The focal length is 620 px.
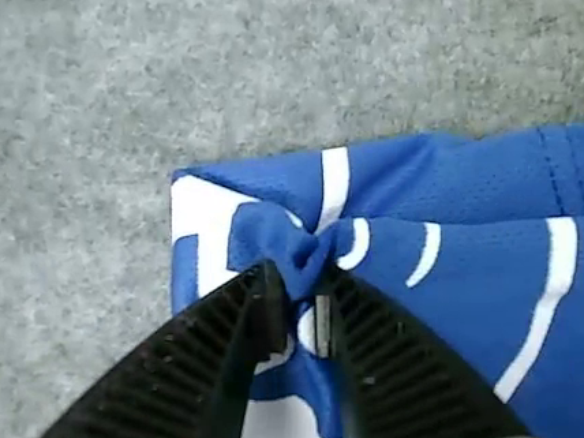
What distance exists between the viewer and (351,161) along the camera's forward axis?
0.116m

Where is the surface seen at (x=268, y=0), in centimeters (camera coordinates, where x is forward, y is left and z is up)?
(12.1, 0.5, 4.3)

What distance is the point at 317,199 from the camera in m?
0.118

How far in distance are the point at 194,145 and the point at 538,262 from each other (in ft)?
0.231

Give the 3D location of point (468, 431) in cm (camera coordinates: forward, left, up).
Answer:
(8.4, -2.4, -2.8)

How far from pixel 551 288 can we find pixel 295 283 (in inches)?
1.92

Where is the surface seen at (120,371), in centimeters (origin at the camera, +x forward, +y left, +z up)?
(9.8, 2.6, -2.3)

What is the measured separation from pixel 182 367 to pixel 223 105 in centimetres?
5.2

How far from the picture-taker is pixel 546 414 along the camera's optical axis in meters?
0.118

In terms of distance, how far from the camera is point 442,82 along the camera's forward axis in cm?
12.2

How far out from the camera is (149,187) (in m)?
0.125

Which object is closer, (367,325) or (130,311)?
(367,325)

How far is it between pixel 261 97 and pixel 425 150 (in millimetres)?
34

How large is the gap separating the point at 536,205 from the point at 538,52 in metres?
0.031

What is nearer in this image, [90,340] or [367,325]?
[367,325]

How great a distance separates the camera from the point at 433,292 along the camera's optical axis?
0.119 meters

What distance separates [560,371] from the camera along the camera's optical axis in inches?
4.64

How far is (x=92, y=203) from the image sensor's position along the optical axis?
0.410ft

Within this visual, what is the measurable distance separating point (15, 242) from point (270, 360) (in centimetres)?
5.6

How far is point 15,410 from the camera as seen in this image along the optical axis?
12.9cm
